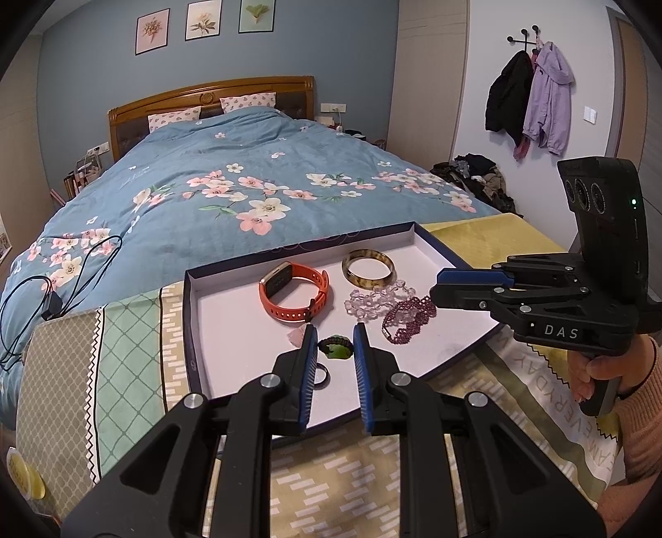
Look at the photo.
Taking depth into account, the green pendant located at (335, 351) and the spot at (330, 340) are 6 millimeters apart.
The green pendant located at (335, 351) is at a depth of 124 millimeters.
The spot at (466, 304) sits 148 millimeters from the camera.
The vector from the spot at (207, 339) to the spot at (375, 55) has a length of 2696 millimeters.
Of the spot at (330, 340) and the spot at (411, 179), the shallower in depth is the spot at (330, 340).
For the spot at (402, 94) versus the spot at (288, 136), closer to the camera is the spot at (288, 136).
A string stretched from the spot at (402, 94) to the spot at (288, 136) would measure 1404 millimeters.
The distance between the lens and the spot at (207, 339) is 207 millimeters.
